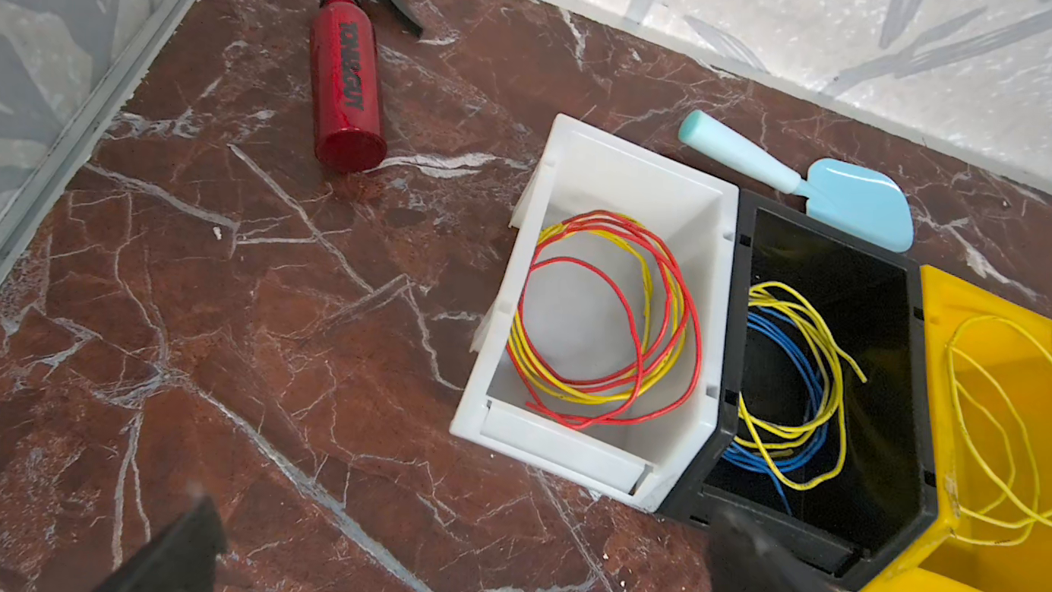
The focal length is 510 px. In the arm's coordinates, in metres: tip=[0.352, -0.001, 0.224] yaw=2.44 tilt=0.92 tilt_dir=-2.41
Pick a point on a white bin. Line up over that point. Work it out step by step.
White bin: at (596, 172)
Going straight down, the gripper lands at: (386, 521)
Gap right in the picture ≈ 0.118 m
Gap up in the picture ≈ 0.185 m
Picture right, in the arm's axes = (cos(yaw), sin(yaw)) = (cos(2.44), sin(2.44)) = (-0.764, 0.645)
Picture up, in the arm's axes = (-sin(yaw), cos(yaw)) = (-0.645, -0.764)
Move = gap right × picture right + gap up × picture up = 0.118 × (-0.764, 0.645) + 0.185 × (-0.645, -0.764) = (-0.209, -0.065) m
Target = tip + move = (0.352, -0.001) + (-0.209, -0.065) = (0.143, -0.066) m
Length of the move = √((-0.209)² + (-0.065)²) = 0.219 m
Lined up already (within 0.02 m)? 0.219 ≥ 0.02, so no
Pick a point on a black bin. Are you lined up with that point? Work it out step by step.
Black bin: at (860, 517)
Going straight down, the gripper lands at: (386, 521)
Gap right in the picture ≈ 0.260 m
Gap up in the picture ≈ 0.000 m
Picture right, in the arm's axes = (cos(yaw), sin(yaw)) = (cos(2.44), sin(2.44)) = (-0.764, 0.645)
Picture up, in the arm's axes = (-sin(yaw), cos(yaw)) = (-0.645, -0.764)
Move = gap right × picture right + gap up × picture up = 0.260 × (-0.764, 0.645) + 0.000 × (-0.645, -0.764) = (-0.199, 0.168) m
Target = tip + move = (0.352, -0.001) + (-0.199, 0.168) = (0.153, 0.167) m
Length of the move = √((-0.199)² + 0.168²) = 0.260 m
Lined up (within 0.02 m)? 0.260 ≥ 0.02, so no
